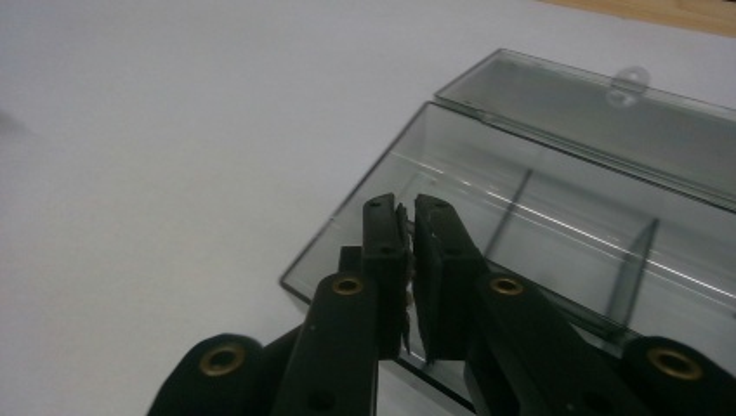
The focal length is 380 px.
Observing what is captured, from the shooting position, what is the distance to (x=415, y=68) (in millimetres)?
288

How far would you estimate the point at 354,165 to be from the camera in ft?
0.783

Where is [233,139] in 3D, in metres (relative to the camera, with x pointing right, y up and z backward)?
(-0.092, 0.047, -0.260)

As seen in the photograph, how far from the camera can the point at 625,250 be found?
19.1cm

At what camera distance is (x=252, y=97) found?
28.3 cm

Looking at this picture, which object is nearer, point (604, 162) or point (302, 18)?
point (604, 162)

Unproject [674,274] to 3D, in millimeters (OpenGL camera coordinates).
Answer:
(151, -33, -184)

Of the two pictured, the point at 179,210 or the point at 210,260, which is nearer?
the point at 210,260

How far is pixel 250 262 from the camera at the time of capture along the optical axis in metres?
0.206

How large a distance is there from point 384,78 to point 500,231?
0.149 meters

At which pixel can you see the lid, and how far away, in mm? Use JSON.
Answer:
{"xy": [592, 130], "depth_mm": 240}

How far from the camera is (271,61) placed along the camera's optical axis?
0.308m

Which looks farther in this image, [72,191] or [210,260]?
[72,191]

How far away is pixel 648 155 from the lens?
226 millimetres

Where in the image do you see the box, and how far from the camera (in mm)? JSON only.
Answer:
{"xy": [558, 234], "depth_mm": 200}

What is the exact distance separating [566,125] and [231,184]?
0.218 metres

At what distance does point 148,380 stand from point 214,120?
174 millimetres

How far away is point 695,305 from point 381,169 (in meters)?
0.160

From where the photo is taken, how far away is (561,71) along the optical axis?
27.2 centimetres
